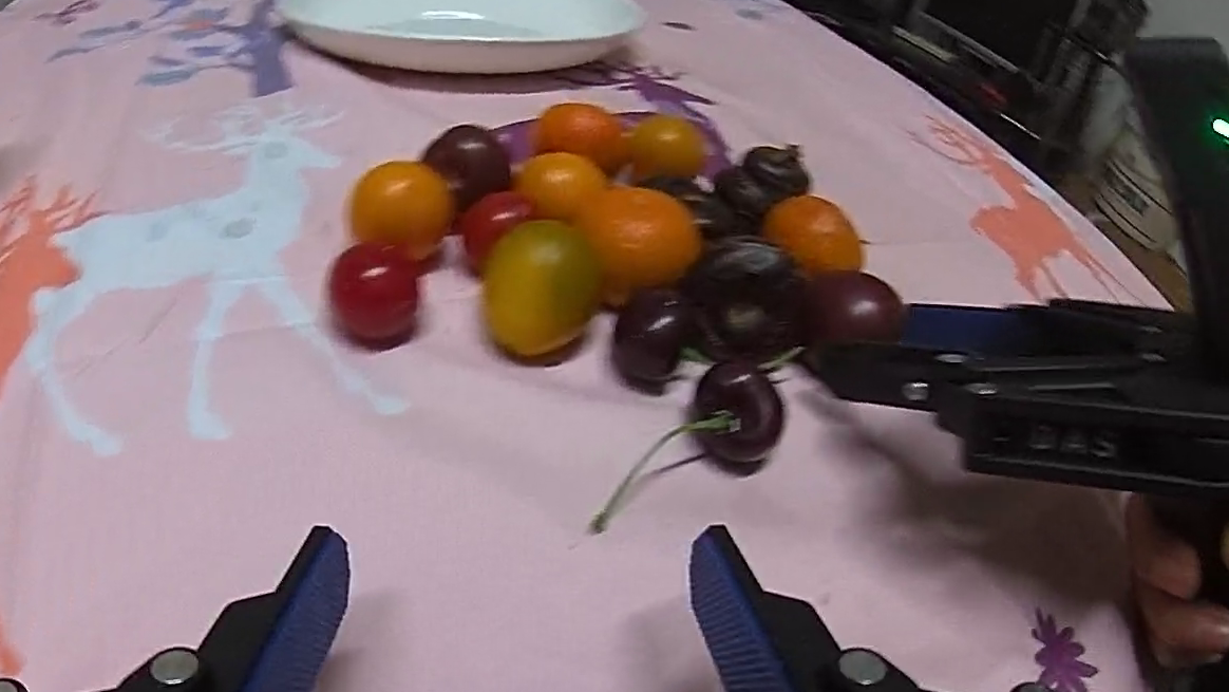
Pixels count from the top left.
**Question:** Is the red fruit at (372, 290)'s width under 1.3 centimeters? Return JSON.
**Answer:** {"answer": false}

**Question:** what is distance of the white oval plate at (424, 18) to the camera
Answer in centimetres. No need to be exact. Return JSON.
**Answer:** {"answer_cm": 43}

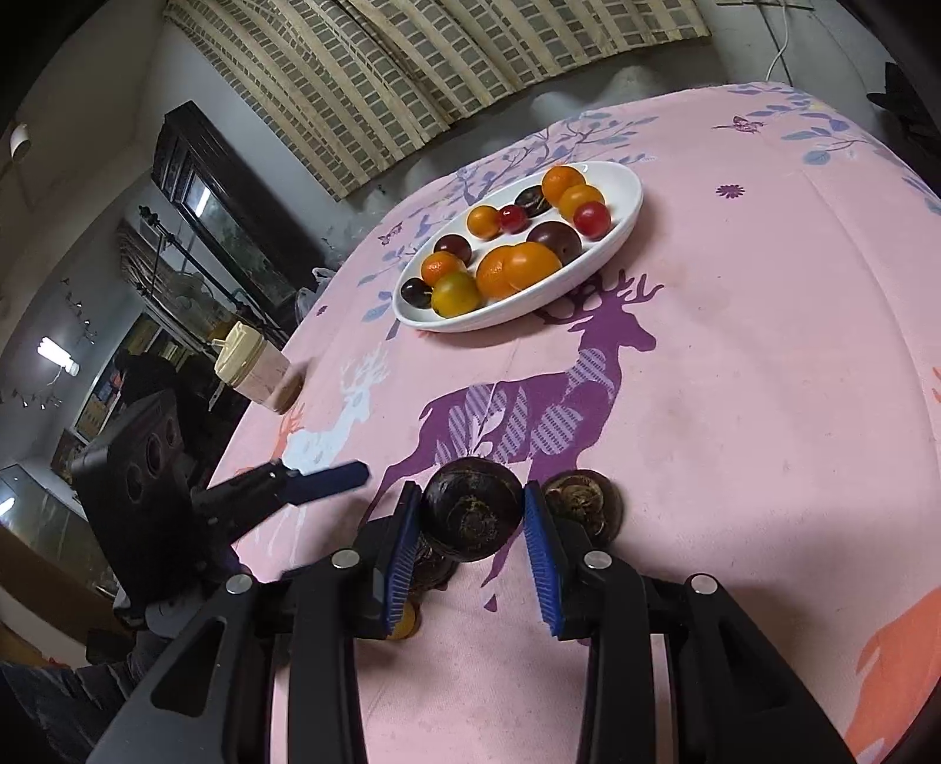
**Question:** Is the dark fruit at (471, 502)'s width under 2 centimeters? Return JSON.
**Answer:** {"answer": false}

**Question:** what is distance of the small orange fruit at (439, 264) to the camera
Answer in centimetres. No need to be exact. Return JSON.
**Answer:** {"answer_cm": 31}

